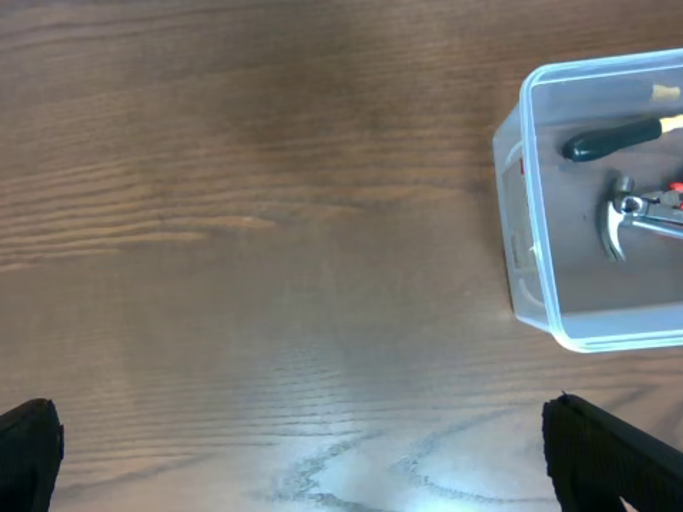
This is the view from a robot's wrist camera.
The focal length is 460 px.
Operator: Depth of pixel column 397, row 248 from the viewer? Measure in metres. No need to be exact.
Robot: 0.40 m
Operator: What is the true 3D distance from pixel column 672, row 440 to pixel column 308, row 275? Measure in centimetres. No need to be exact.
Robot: 33 cm
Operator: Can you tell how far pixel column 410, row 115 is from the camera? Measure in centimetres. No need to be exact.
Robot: 40 cm
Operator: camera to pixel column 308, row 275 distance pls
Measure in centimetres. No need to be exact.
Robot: 39 cm
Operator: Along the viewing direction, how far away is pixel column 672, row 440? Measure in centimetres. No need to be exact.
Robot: 39 cm
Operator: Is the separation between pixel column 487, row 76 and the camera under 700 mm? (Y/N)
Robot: Y
